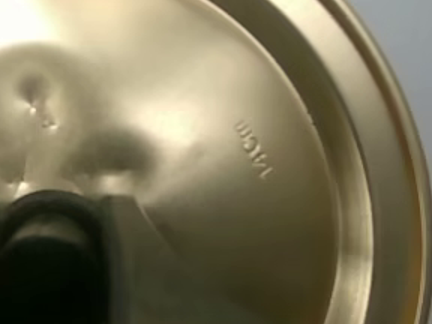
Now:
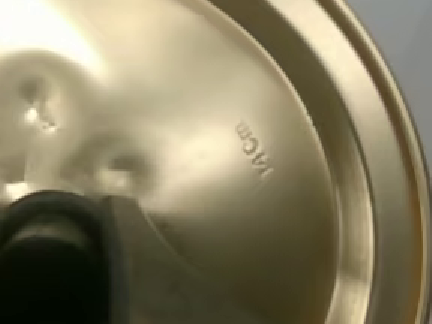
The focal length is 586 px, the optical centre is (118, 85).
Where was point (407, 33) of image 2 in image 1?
out of view
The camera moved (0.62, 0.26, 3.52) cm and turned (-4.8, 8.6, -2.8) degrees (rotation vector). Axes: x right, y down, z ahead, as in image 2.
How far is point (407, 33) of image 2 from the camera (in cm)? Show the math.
Match in image 1: out of view, so can't triangulate
Estimated depth ≈ 46.8 cm
